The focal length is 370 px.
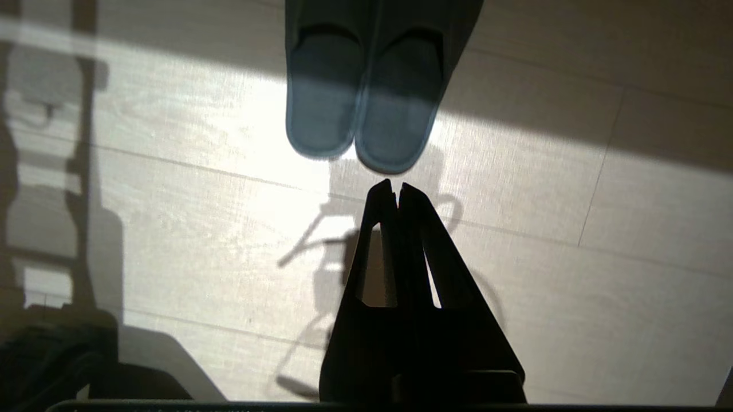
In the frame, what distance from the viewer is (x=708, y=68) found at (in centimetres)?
42.0

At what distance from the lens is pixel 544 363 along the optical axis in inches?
18.71

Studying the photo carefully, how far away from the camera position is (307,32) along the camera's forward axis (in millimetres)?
393

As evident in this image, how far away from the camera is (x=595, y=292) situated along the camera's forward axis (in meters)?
0.46

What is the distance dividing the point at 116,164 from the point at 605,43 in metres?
0.59

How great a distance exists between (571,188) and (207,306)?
0.47 m

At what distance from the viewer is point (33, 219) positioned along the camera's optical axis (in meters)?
0.44

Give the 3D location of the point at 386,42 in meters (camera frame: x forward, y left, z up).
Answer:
(0.379, -0.020, 0.170)

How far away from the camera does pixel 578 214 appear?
0.45 meters

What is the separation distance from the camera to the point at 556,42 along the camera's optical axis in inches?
16.34

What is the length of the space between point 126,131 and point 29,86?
0.12m

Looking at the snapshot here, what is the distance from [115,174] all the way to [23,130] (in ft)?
0.38

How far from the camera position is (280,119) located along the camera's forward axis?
0.43m

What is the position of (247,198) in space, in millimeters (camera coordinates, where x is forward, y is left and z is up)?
(441, 144, 10)

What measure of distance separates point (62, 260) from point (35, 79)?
0.706ft

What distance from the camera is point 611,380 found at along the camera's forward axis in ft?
1.57

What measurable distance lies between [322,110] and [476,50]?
188 millimetres

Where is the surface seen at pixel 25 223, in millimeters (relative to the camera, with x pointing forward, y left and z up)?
(444, 416, -20)
